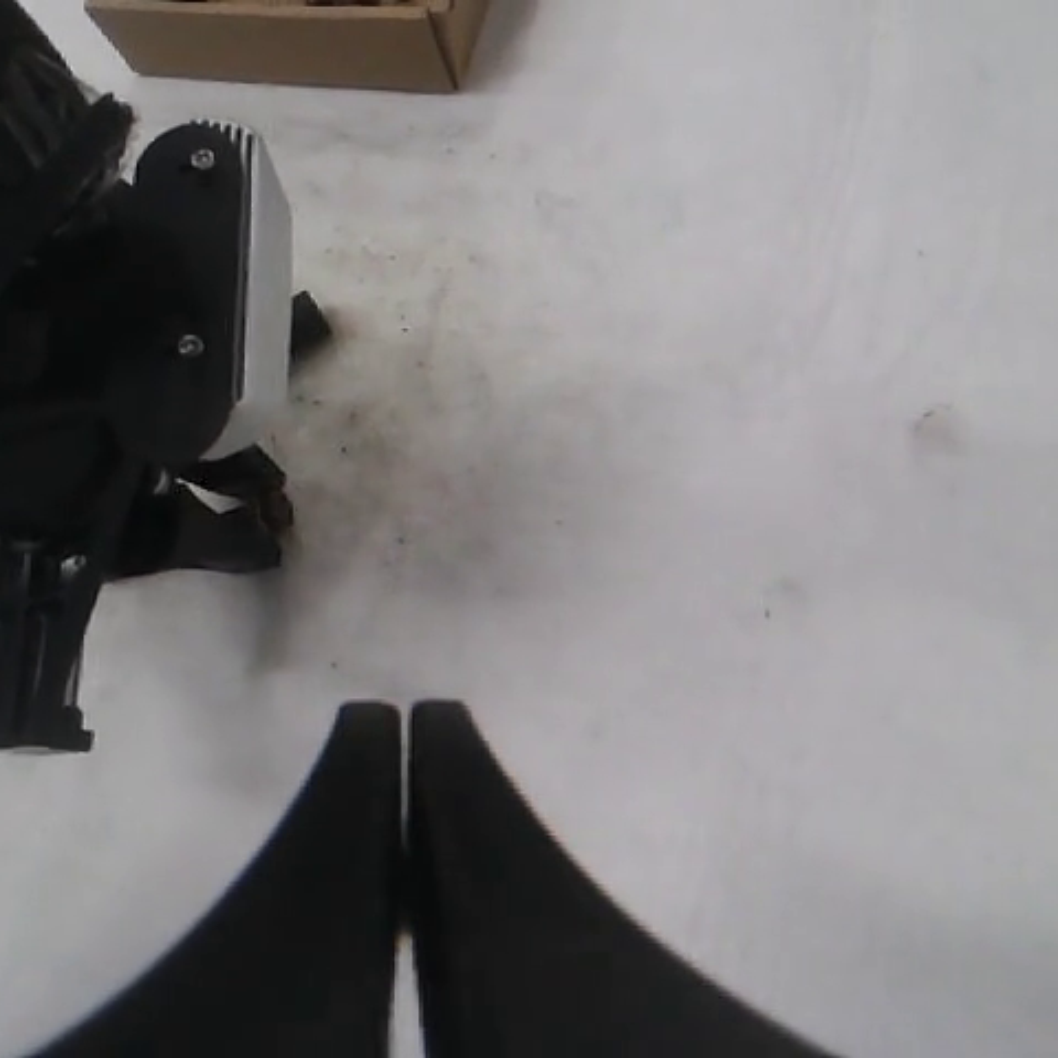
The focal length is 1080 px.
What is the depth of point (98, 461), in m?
0.23
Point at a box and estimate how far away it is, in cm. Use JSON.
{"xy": [294, 34], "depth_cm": 40.8}
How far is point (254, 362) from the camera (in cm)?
20.7
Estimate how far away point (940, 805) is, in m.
0.28
